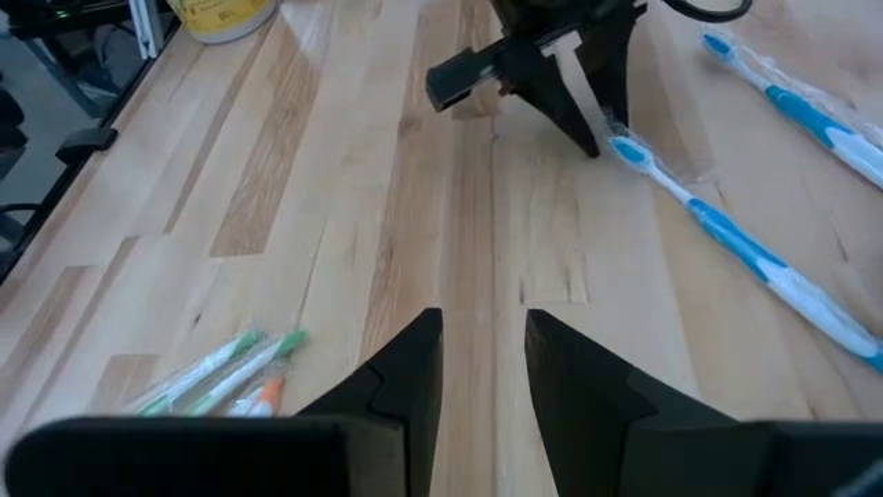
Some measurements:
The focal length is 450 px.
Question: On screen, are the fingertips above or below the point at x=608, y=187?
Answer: below

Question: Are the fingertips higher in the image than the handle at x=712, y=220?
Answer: no

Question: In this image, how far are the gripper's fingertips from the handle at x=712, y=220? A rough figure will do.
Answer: approximately 205 mm

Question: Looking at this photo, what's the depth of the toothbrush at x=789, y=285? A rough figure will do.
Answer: approximately 219 mm

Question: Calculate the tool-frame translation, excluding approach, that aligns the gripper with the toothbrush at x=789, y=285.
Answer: right 161 mm and down 38 mm

